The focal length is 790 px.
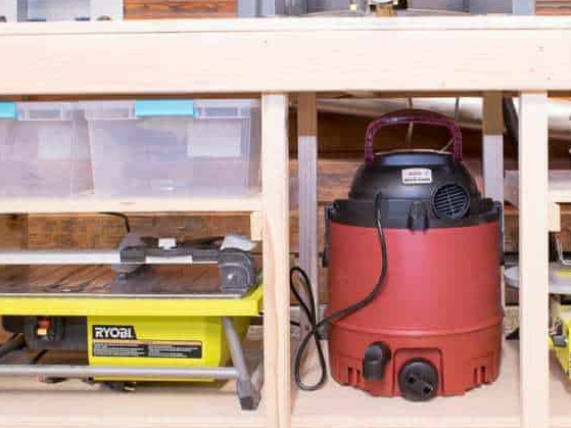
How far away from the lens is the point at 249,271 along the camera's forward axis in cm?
118

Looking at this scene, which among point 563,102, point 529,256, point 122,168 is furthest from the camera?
point 563,102

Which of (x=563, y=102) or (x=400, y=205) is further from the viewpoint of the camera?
(x=563, y=102)

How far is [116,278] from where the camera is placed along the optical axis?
127 centimetres

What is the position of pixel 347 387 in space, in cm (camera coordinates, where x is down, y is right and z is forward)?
(27, 10, 123)

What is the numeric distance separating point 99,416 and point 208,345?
19 centimetres

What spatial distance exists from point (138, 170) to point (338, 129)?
3.34 feet

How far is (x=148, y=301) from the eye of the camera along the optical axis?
114 cm

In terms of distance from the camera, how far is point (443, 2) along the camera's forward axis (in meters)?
1.23

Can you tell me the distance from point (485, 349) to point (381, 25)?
52 centimetres

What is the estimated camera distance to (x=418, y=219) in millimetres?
1135

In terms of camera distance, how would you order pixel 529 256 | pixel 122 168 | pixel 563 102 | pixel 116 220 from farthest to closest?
pixel 116 220 → pixel 563 102 → pixel 122 168 → pixel 529 256

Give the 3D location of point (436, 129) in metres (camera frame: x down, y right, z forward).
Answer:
(-0.23, 0.41, 2.10)

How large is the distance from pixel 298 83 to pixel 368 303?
0.35 m

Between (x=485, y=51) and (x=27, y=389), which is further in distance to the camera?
(x=27, y=389)

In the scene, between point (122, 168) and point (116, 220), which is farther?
point (116, 220)

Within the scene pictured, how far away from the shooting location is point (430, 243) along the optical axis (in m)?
1.14

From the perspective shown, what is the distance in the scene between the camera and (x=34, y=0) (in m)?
2.20

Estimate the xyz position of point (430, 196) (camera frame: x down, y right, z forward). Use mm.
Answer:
(-26, 218, 1168)

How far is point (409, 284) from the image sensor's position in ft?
3.78

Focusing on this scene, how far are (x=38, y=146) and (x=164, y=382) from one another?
418mm

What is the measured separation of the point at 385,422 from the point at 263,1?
648 mm

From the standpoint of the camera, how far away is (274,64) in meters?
1.06
